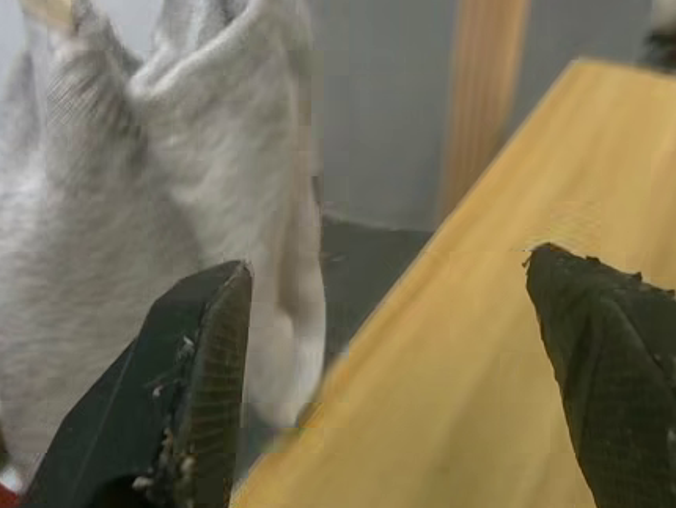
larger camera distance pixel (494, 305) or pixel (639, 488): pixel (494, 305)
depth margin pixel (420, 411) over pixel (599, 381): 21 cm
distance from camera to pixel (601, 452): 8 cm
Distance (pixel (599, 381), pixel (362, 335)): 24 cm
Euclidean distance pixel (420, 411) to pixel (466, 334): 5 cm
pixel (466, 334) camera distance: 32 cm
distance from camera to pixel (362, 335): 32 cm
